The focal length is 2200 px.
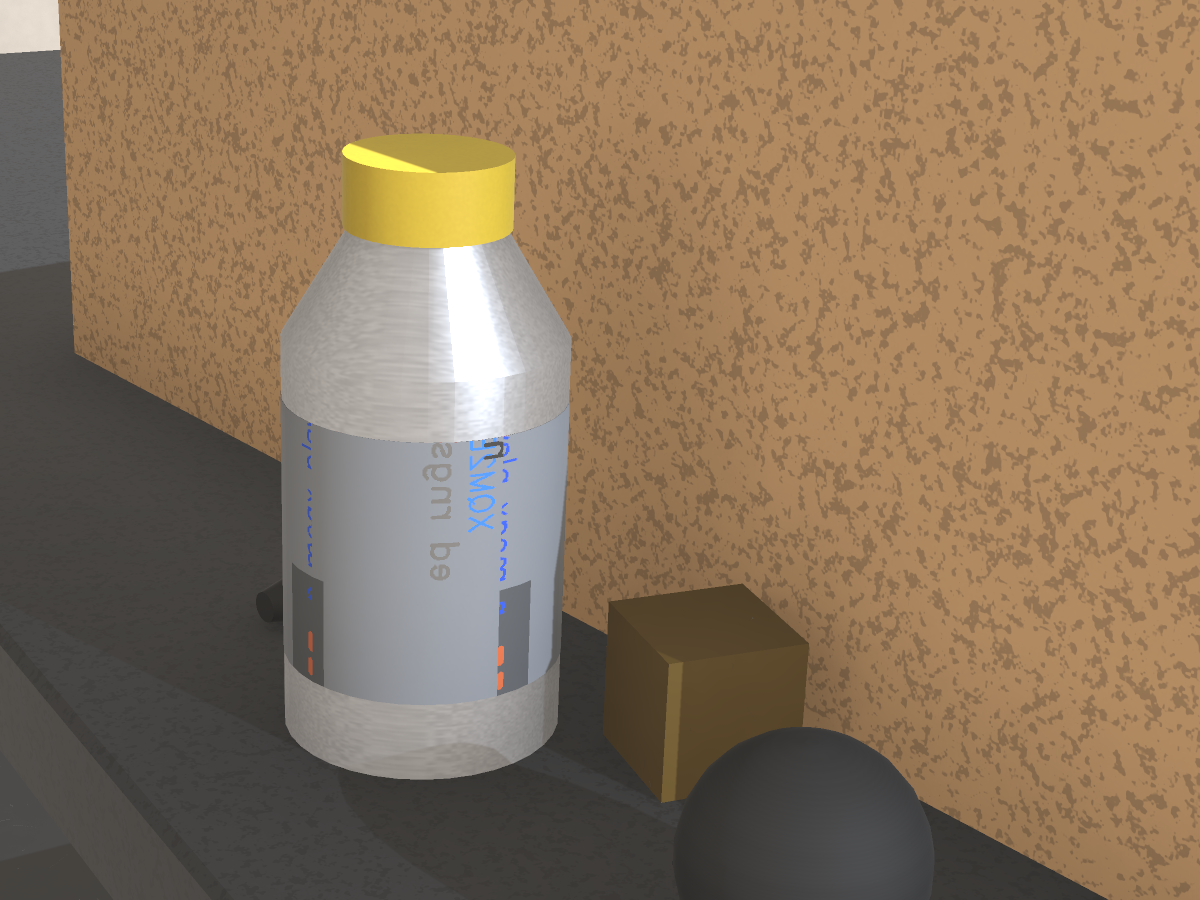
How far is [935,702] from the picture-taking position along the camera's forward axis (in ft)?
1.271

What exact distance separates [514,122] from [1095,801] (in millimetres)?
178

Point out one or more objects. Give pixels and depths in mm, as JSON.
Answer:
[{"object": "bottle", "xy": [424, 473], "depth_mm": 374}]

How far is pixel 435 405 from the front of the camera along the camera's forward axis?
370 millimetres

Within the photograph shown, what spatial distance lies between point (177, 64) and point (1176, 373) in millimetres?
292

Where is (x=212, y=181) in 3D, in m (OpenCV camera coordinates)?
(-0.095, -0.066, 0.538)

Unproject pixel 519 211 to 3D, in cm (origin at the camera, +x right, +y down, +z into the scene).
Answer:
(-1.6, -4.9, 44.9)

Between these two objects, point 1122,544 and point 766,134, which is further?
point 766,134

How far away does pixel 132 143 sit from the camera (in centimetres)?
56.4

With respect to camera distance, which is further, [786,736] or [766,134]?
[766,134]

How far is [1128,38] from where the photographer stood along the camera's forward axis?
0.329 meters

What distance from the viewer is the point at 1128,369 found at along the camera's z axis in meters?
0.341

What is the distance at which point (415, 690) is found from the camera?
1.275 ft

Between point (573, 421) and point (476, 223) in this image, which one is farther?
point (573, 421)

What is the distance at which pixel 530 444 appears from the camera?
0.382 m

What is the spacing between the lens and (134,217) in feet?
1.875

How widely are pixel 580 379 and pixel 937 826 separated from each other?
0.386 feet

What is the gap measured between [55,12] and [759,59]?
2880mm
